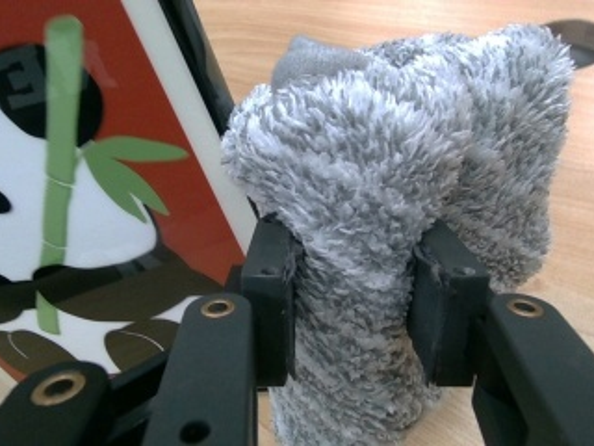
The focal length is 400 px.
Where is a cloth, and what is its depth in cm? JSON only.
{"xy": [405, 186], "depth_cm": 8.0}
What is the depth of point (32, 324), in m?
0.164
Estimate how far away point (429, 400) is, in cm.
10.5
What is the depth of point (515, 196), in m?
0.098
